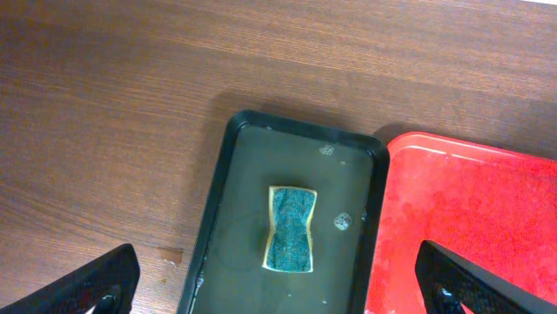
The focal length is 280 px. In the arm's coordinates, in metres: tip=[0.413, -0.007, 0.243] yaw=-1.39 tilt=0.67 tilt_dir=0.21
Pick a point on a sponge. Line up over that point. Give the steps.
Sponge: at (289, 258)
Spot straight below the gripper: (281, 230)
Error right in the picture ≈ 0.009 m
Error up in the picture ≈ -0.030 m
Picture right, in the arm's axes = (cos(yaw), sin(yaw)) = (cos(-1.39), sin(-1.39)) = (0.180, -0.984)
Picture up, in the arm's axes = (-sin(yaw), cos(yaw)) = (0.984, 0.180)
Move = error right · picture right + error up · picture up = 0.009 · (0.180, -0.984) + (-0.030) · (0.984, 0.180) = (-0.028, -0.014) m
Target = tip + move = (0.413, -0.007) + (-0.028, -0.014) = (0.385, -0.021) m
Distance to move = √((-0.028)² + (-0.014)²) = 0.031 m
Lined up already (within 0.02 m)? 0.031 ≥ 0.02, so no
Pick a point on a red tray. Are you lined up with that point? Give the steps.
Red tray: at (471, 193)
Spot straight below the gripper: (281, 230)
Error right in the picture ≈ 0.234 m
Error up in the picture ≈ 0.045 m
Picture right, in the arm's axes = (cos(yaw), sin(yaw)) = (cos(-1.39), sin(-1.39)) = (0.180, -0.984)
Picture up, in the arm's axes = (-sin(yaw), cos(yaw)) = (0.984, 0.180)
Move = error right · picture right + error up · picture up = 0.234 · (0.180, -0.984) + 0.045 · (0.984, 0.180) = (0.086, -0.222) m
Target = tip + move = (0.413, -0.007) + (0.086, -0.222) = (0.499, -0.229) m
Distance to move = √(0.086² + (-0.222)²) = 0.238 m
Lined up (within 0.02 m)? 0.238 ≥ 0.02, so no
